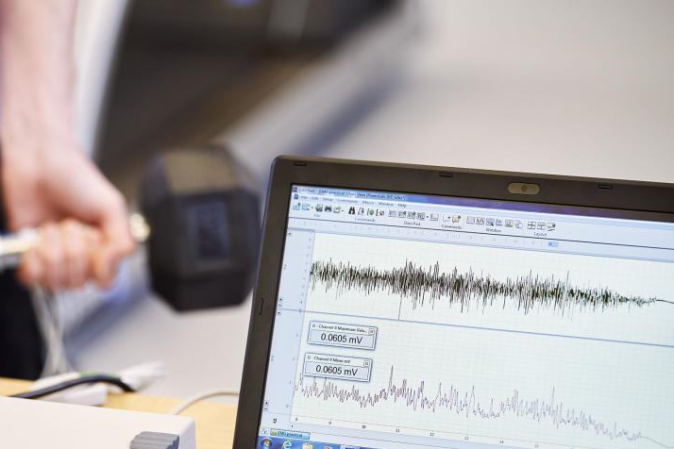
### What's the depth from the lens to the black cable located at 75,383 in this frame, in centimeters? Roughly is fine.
Looks like 111 cm.

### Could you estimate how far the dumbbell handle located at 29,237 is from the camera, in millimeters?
I'd estimate 1316 mm.

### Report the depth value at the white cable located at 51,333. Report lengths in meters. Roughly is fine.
I'd estimate 1.52 m.

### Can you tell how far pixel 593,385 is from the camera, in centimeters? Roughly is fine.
That's 96 cm.

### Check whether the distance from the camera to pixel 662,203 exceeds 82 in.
no

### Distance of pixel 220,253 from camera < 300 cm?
yes

